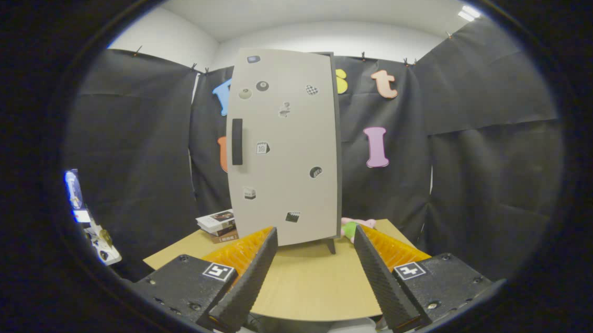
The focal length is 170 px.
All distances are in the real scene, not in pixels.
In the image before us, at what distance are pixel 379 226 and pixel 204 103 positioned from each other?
64.69 inches

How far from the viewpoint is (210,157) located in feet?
3.784

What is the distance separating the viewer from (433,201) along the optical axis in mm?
822

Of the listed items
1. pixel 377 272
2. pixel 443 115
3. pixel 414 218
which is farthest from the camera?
pixel 414 218

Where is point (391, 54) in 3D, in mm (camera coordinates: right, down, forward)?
(774, -1102, 930)

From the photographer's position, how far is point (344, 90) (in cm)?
99.1

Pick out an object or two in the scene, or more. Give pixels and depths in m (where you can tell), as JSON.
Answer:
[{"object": "wooden table", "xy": [308, 291]}, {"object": "cabinet", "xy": [283, 146]}, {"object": "soft toy", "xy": [350, 226], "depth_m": 0.727}]

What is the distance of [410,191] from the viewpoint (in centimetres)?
92.2

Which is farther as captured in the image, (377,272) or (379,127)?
(379,127)

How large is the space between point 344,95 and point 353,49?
61.2 centimetres

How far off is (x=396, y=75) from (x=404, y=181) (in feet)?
2.872

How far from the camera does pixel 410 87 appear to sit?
857mm

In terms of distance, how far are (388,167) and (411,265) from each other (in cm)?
103.6

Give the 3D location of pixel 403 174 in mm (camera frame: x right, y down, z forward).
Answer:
(689, 63, 931)

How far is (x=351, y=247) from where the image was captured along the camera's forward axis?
0.688m

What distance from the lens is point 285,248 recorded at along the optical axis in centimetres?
71.9

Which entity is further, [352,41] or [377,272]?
[352,41]

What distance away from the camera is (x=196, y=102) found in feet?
3.743
